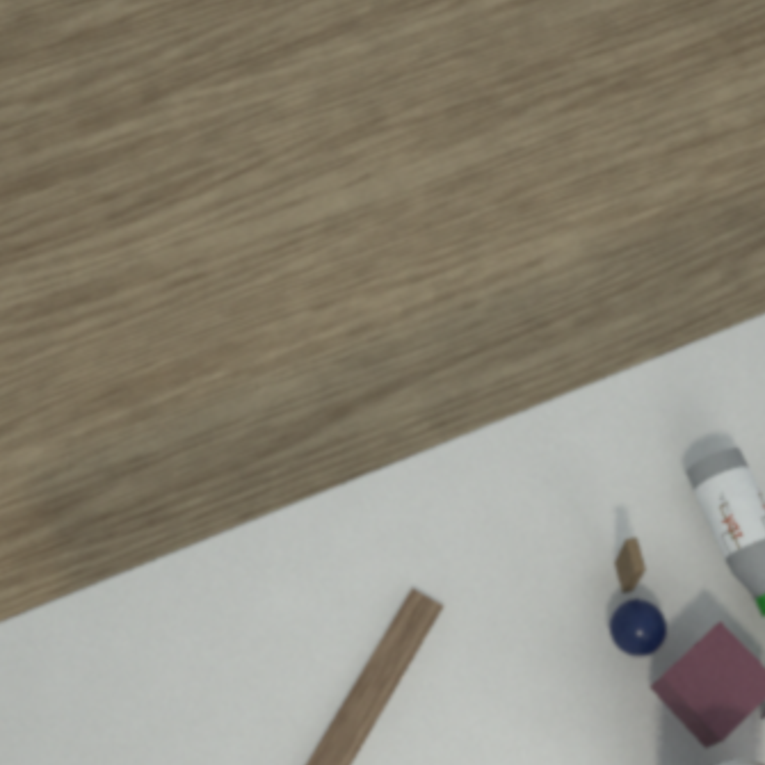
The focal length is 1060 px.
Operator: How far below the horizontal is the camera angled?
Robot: around 66 degrees
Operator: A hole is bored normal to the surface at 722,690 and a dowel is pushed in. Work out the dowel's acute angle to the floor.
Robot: around 90 degrees
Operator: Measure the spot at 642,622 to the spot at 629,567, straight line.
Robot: around 0.04 meters
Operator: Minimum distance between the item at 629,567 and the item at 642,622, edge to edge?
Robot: around 0.01 meters
